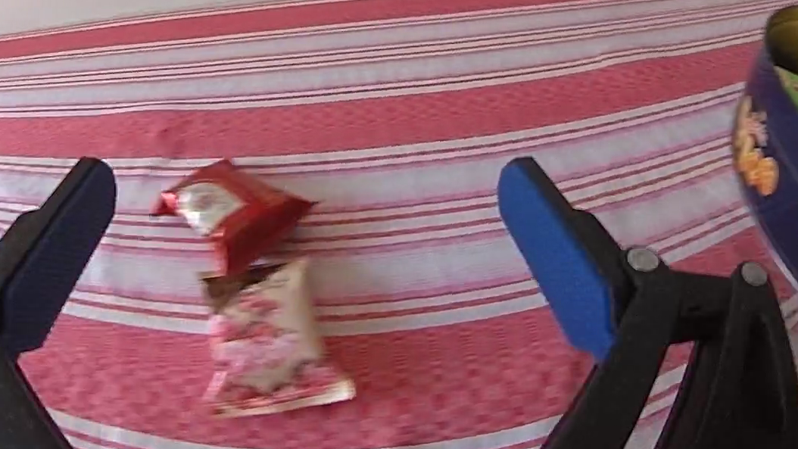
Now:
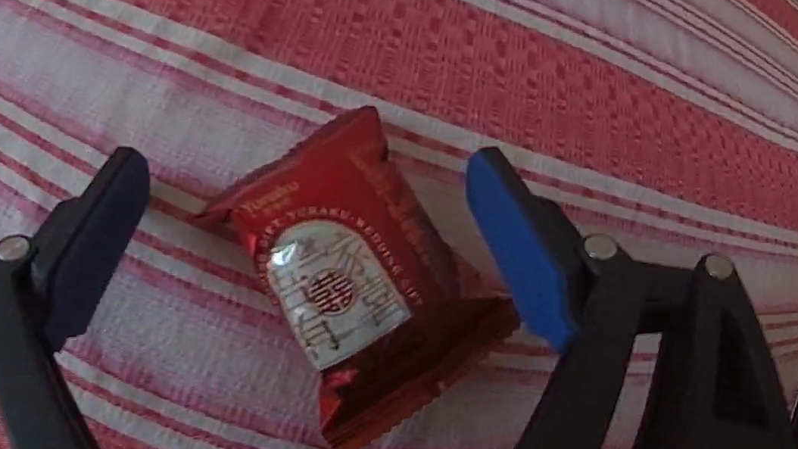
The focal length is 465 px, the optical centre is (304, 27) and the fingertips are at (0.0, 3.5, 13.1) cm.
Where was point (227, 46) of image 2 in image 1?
[163, 159]
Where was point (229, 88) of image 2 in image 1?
[166, 175]
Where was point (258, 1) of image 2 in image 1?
[173, 139]
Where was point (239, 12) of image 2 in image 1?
[165, 146]
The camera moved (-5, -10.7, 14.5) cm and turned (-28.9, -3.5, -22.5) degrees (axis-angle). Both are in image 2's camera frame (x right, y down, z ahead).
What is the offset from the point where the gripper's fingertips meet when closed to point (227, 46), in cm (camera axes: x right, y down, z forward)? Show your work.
Match in image 1: (163, 159)
Lens distortion: small
With the camera's turn undone = (163, 159) rotated by (28.9, 3.5, 22.5) degrees = (198, -134)
Parallax in y = -134 - 46 = -180 px
Pixels from centre = -134 - 27 = -161 px
Depth = (focal length * move down - pixels from centre * move ahead) / parallax = (465 * (-10.7) - (-161) * 14.5) / (-180) = (-4975.5 - (-2334.5)) / (-180) = -2641 / (-180) = 14.7 cm
Right of the camera = (x - centre x) * depth / focal length = (227 - 304) * 14.7 / 465 = -2.4 cm
Down from the camera = (y - centre y) * depth / focal length = (46 - 27) * 14.7 / 465 = 0.6 cm
From the fingertips = (right, down, depth) - fingertips = (-2.4, 0.6, 14.7) - (0.0, 3.5, 13.1) = (-2.4, -2.9, 1.6) cm
Is that point where the fingertips would close? no
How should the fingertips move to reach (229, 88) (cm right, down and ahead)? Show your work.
Match in image 1: (166, 175)
Lens distortion: small
With the camera's turn undone = (166, 175) rotated by (28.9, 3.5, 22.5) degrees = (197, -118)
Parallax in y = -118 - 88 = -206 px
Pixels from centre = -118 - 27 = -145 px
Depth = (focal length * move down - pixels from centre * move ahead) / parallax = (465 * (-10.7) - (-145) * 14.5) / (-206) = (-4975.5 - (-2102.5)) / (-206) = -2873 / (-206) = 13.9 cm
Right of the camera = (x - centre x) * depth / focal length = (229 - 304) * 13.9 / 465 = -2.2 cm
Down from the camera = (y - centre y) * depth / focal length = (88 - 27) * 13.9 / 465 = 1.8 cm
From the fingertips = (right, down, depth) - fingertips = (-2.2, 1.8, 13.9) - (0.0, 3.5, 13.1) = (-2.2, -1.7, 0.8) cm
Is that point where the fingertips would close? maybe
